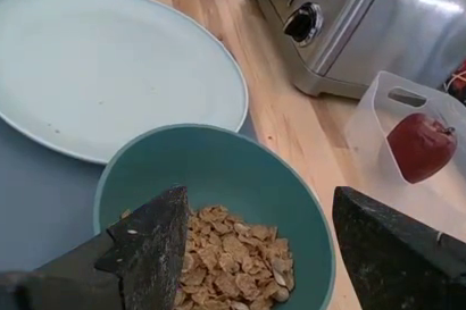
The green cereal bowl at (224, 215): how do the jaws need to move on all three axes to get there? left: 1.5cm, down: 9.9cm and forward: 15.1cm
